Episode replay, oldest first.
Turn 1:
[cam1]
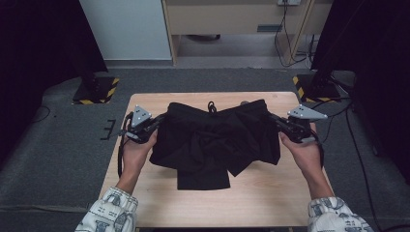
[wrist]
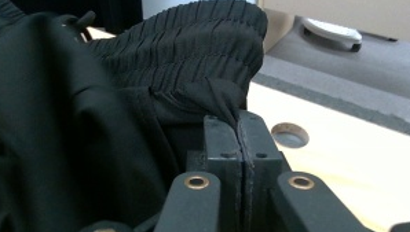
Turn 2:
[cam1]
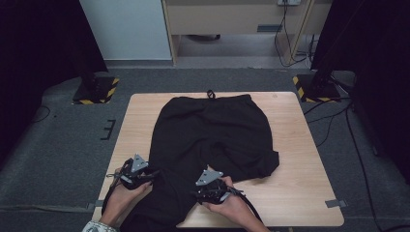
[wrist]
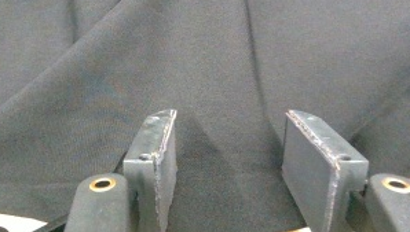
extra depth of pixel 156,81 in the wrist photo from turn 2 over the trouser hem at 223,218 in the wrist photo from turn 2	0.04 m
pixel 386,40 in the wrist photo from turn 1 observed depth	1.83 m
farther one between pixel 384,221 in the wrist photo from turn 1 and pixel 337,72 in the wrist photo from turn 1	pixel 337,72 in the wrist photo from turn 1
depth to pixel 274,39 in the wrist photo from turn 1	1.76 m
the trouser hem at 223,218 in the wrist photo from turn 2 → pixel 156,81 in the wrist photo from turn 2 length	0.08 m
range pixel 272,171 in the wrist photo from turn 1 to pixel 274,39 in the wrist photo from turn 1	1.79 m
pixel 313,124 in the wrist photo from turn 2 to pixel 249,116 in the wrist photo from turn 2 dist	0.04 m
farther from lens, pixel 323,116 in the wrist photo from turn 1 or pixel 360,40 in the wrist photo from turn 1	pixel 360,40 in the wrist photo from turn 1
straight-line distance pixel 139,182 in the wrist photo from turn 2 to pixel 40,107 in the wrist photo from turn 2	0.09 m
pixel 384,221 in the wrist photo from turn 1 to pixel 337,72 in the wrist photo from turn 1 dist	1.42 m
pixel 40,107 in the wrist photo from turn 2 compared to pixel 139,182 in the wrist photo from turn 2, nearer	pixel 139,182 in the wrist photo from turn 2
